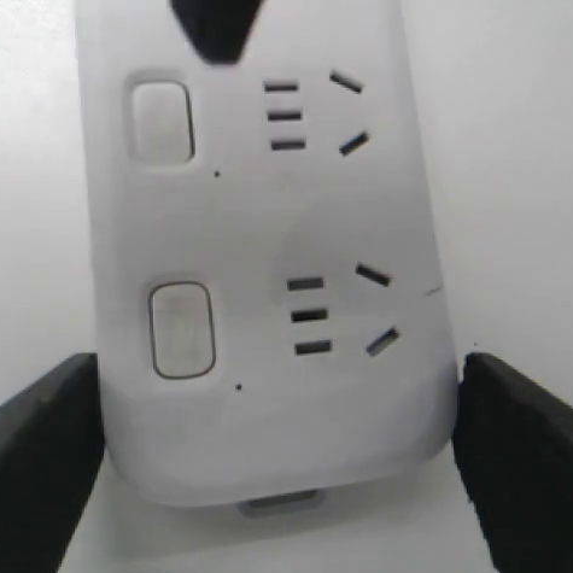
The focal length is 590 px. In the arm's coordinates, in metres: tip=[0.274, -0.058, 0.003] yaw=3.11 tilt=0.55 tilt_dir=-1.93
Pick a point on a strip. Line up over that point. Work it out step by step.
Strip: at (258, 217)
Spot straight below the gripper: (287, 421)
Offset right in the picture: about -0.007 m
Offset up in the picture: about 0.040 m
Picture right, in the arm's axes = (cos(yaw), sin(yaw)) = (cos(3.11), sin(3.11)) = (-1.000, 0.032)
Picture up, in the arm's axes = (-sin(yaw), cos(yaw)) = (-0.032, -1.000)
Move = offset right * picture right + offset up * picture up = -0.007 * (-1.000, 0.032) + 0.040 * (-0.032, -1.000) = (0.006, -0.040) m
New position = tip + move = (0.274, -0.058) + (0.006, -0.040) = (0.280, -0.098) m
Distance to move = sqrt(0.006^2 + (-0.040)^2) = 0.040 m
Already lined up (within 0.02 m)? 0.040 >= 0.02, so no
